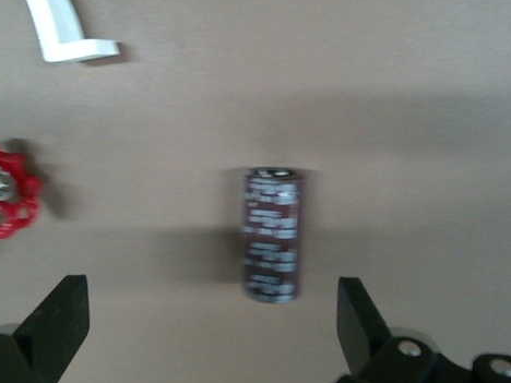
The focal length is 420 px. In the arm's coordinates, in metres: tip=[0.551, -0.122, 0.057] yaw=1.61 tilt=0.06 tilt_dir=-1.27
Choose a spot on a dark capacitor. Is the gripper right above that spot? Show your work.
Dark capacitor: pixel (273, 234)
Spot straight below the gripper: (226, 242)
Offset right in the image: about 0.025 m
Offset up in the image: about 0.015 m
Image right, in the arm's axes = (cos(yaw), sin(yaw)) = (cos(1.61), sin(1.61)) = (-0.039, 0.999)
Image up, in the arm's axes = (-sin(yaw), cos(yaw)) = (-0.999, -0.039)
Move = offset right * image right + offset up * image up = 0.025 * (-0.039, 0.999) + 0.015 * (-0.999, -0.039) = (-0.016, 0.024) m
Target = tip + move = (0.551, -0.122) + (-0.016, 0.024) = (0.535, -0.098) m
Distance to move = sqrt((-0.016)^2 + 0.024^2) = 0.029 m
Lined up (within 0.02 m)? 0.029 >= 0.02, so no
